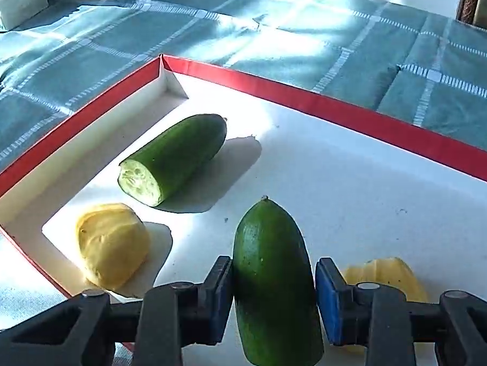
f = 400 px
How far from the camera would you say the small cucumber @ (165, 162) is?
Roughly 0.222 m from the viewpoint.
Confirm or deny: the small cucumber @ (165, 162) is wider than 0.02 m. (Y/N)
Y.
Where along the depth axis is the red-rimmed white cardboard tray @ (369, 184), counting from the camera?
Estimated at 0.248 m.
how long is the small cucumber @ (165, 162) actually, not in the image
My estimate is 0.076 m.
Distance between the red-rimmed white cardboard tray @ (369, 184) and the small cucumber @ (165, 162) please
I'd say 0.124 m.
